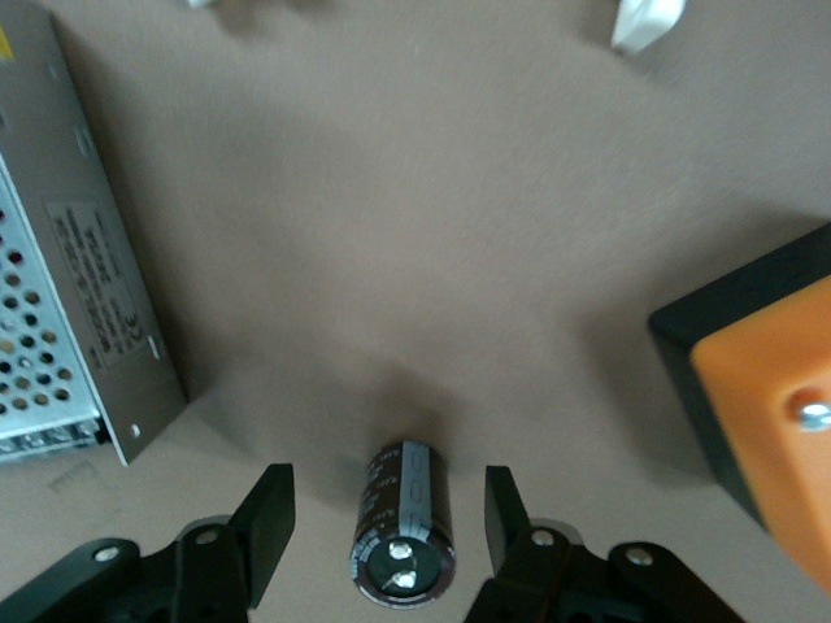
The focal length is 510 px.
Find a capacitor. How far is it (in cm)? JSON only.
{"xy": [404, 535], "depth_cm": 13.1}
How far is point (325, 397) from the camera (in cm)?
17.1
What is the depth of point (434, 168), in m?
0.15
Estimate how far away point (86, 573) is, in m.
0.10
